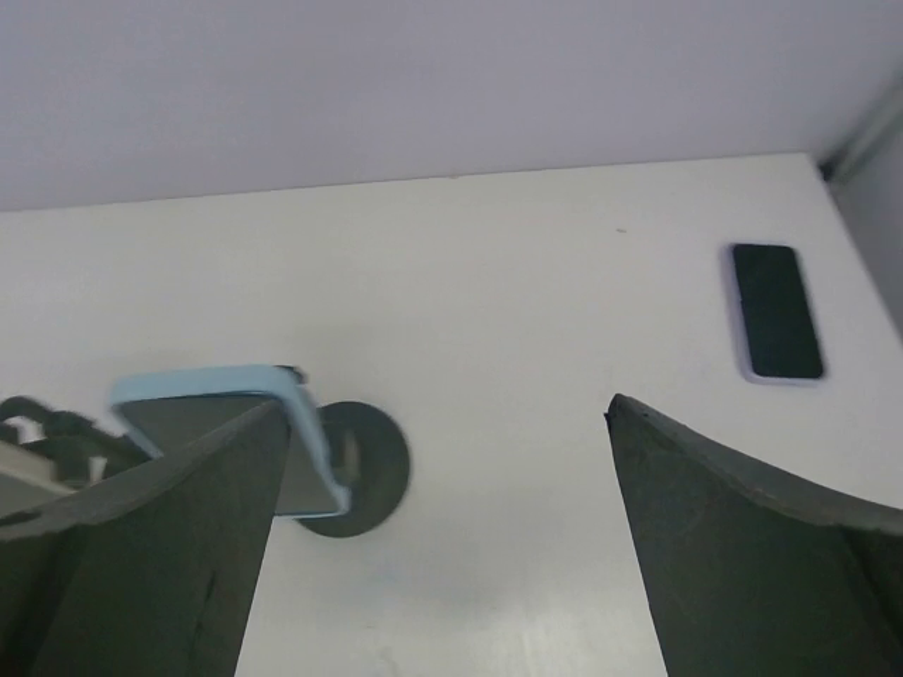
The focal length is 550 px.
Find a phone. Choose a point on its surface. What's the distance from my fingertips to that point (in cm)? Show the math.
Where the fingertips would meet: pixel (448, 411), depth ≈ 14.9 cm
Phone: pixel (779, 346), depth ≈ 50.1 cm
Ahead = object depth - fingertip depth = 50.1 - 14.9 = 35.2 cm
Right of the fingertips ≈ 30.1 cm
Down from the fingertips ≈ -1.7 cm
Total distance = sqrt(ahead^2 + right^2 + down^2) = sqrt(35.2^2 + 30.1^2 + (-1.7)^2) = 46.3 cm
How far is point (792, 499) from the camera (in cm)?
7.9
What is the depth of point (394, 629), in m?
0.412
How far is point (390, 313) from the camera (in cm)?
53.0
